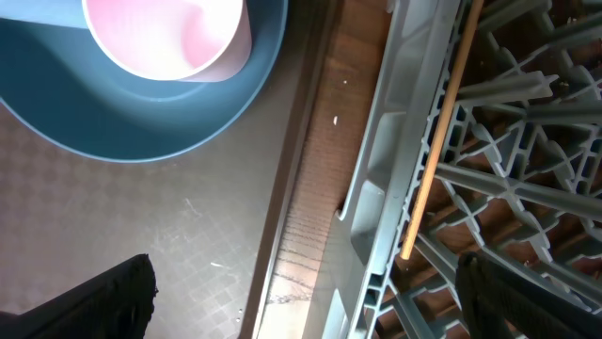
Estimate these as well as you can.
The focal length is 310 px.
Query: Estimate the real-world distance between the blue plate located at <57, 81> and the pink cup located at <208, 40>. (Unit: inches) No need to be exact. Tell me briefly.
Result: roughly 4 inches
